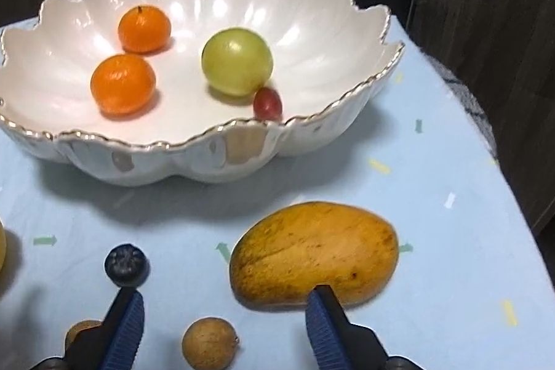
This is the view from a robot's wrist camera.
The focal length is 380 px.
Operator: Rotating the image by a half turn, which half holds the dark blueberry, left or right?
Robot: Right
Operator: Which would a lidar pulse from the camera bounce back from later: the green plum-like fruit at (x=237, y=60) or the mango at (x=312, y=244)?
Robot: The green plum-like fruit
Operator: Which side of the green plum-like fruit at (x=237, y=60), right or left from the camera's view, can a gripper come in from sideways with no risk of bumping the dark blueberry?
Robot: Right
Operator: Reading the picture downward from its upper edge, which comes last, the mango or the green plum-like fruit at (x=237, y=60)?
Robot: The mango
